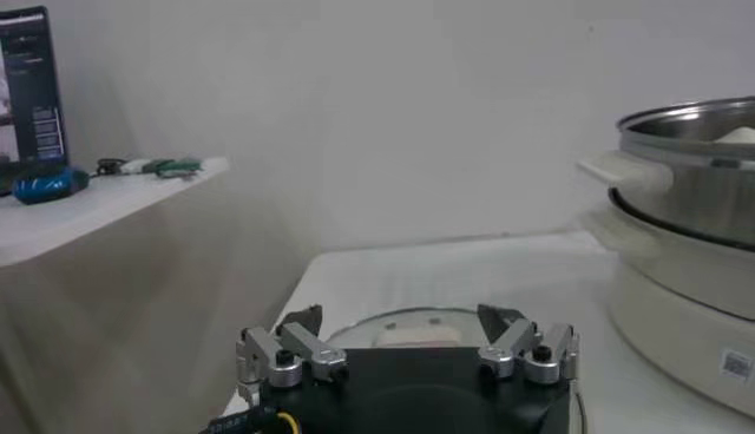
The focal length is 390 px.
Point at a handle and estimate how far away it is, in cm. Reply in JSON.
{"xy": [619, 169], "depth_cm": 32.7}
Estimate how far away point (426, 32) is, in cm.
60.6
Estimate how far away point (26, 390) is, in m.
0.943
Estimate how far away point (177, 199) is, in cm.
74.7
